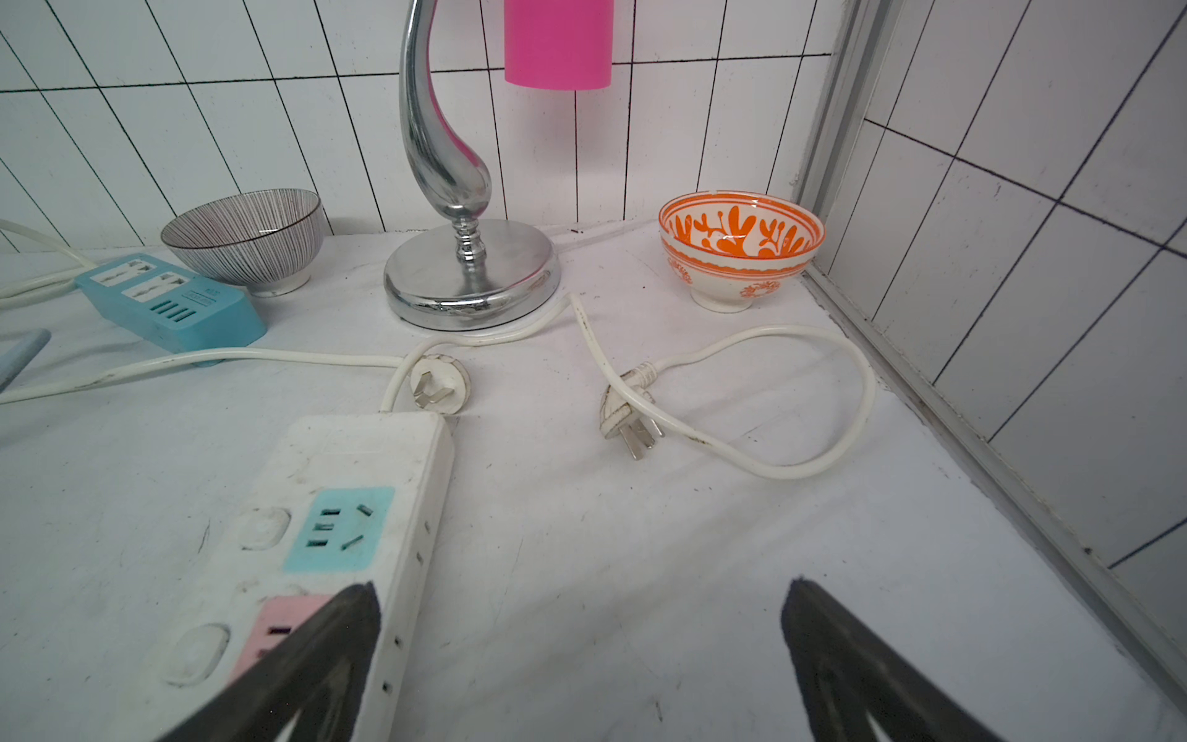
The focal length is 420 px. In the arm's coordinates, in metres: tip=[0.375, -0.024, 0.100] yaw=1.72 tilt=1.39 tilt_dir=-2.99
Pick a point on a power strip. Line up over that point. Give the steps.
Power strip: pixel (336, 521)
Spot straight below the gripper: (579, 730)
Error right in the image ≈ -0.103 m
Error up in the image ≈ 0.058 m
Image right, in the arm's axes = (cos(yaw), sin(yaw)) = (cos(1.72), sin(1.72)) = (-0.149, 0.989)
Image up, in the arm's axes = (-sin(yaw), cos(yaw)) = (-0.989, -0.149)
Move = error right · image right + error up · image up = -0.103 · (-0.149, 0.989) + 0.058 · (-0.989, -0.149) = (-0.042, -0.111) m
Goal = tip + move = (0.375, -0.024) + (-0.042, -0.111) = (0.333, -0.135) m
Length of the move = √((-0.042)² + (-0.111)²) = 0.119 m
Lined up before the move (within 0.02 m)? 0.119 ≥ 0.02, so no
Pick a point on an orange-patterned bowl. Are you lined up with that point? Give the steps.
Orange-patterned bowl: pixel (744, 240)
Spot straight below the gripper: (579, 730)
Error right in the image ≈ 0.134 m
Error up in the image ≈ 0.285 m
Image right, in the arm's axes = (cos(yaw), sin(yaw)) = (cos(1.72), sin(1.72)) = (-0.149, 0.989)
Image up, in the arm's axes = (-sin(yaw), cos(yaw)) = (-0.989, -0.149)
Move = error right · image right + error up · image up = 0.134 · (-0.149, 0.989) + 0.285 · (-0.989, -0.149) = (-0.302, 0.090) m
Goal = tip + move = (0.375, -0.024) + (-0.302, 0.090) = (0.073, 0.066) m
Length of the move = √((-0.302)² + 0.090²) = 0.315 m
Lined up (within 0.02 m)? 0.315 ≥ 0.02, so no
